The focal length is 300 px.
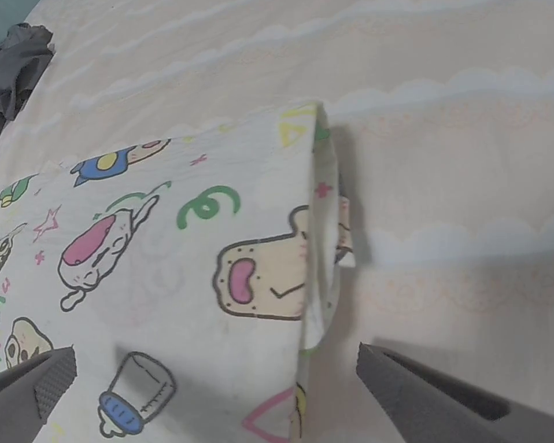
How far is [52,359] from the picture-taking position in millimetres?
69

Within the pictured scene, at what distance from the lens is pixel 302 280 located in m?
0.086

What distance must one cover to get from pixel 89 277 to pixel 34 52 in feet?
1.594

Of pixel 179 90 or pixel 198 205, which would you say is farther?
pixel 179 90

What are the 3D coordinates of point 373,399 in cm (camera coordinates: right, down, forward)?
(3.7, 6.3, 10.0)

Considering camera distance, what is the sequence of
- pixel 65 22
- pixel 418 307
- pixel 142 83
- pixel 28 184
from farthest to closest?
pixel 65 22
pixel 142 83
pixel 28 184
pixel 418 307

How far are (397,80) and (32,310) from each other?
212 millimetres

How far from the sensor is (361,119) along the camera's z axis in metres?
0.145

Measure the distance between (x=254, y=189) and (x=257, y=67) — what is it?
4.84 inches

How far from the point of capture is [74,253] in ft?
0.342

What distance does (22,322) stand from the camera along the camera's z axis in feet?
0.343

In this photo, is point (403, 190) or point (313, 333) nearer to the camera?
point (313, 333)

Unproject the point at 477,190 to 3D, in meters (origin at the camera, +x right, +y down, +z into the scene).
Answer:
(0.084, -0.012, 0.116)

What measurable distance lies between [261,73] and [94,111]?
165mm

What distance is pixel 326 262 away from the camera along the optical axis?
101 mm

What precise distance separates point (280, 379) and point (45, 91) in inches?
17.35

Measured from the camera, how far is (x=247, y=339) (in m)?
0.086

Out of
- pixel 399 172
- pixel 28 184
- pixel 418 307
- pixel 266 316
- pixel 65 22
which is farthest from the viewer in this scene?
pixel 65 22

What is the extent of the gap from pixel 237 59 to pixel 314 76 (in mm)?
62

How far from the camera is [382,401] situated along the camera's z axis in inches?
3.26

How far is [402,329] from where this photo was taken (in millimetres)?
106

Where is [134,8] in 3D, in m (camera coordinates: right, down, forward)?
(-0.175, -0.283, 0.307)

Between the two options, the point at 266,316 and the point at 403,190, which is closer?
the point at 266,316
